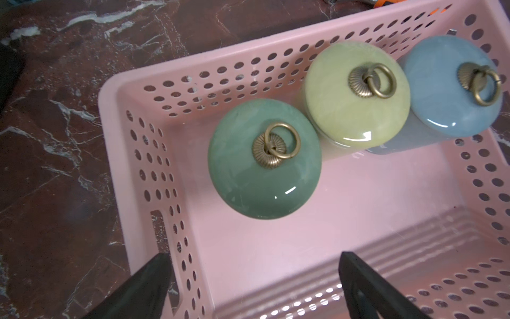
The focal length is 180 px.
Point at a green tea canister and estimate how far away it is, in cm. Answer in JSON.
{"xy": [265, 176], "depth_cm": 11.2}
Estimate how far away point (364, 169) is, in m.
0.213
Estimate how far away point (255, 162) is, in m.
0.111
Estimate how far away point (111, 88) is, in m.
0.126
